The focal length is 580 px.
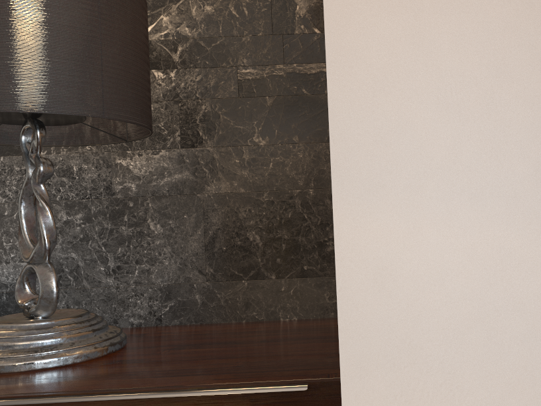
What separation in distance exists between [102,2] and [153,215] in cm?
69

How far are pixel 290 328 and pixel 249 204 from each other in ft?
1.36

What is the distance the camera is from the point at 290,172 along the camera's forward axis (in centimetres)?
186

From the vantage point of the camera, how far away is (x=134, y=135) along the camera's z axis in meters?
1.83

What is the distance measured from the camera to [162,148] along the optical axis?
1.92 metres

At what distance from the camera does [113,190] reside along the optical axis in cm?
193

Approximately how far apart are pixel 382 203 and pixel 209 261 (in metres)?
1.09

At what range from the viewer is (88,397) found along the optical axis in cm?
118

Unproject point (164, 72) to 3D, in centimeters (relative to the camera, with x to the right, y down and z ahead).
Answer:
(-33, -41, 192)

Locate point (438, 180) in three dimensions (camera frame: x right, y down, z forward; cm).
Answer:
(26, -4, 87)

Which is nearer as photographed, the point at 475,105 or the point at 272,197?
the point at 475,105

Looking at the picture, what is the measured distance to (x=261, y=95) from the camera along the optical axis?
6.17 feet

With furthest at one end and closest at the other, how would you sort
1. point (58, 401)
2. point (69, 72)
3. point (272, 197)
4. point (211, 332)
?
point (272, 197) > point (211, 332) > point (69, 72) > point (58, 401)

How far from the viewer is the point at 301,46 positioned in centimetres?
187

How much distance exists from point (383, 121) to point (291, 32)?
1082mm

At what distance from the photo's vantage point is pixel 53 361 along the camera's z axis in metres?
1.43

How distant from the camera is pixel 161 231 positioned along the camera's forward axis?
191cm

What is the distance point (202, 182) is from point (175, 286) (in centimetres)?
34

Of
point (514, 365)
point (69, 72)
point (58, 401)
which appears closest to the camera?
point (514, 365)

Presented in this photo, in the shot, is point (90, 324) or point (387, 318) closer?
point (387, 318)

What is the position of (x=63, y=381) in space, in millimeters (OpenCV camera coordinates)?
(-431, 375, 1300)

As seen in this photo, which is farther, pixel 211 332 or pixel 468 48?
pixel 211 332

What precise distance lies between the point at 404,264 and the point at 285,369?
48 centimetres
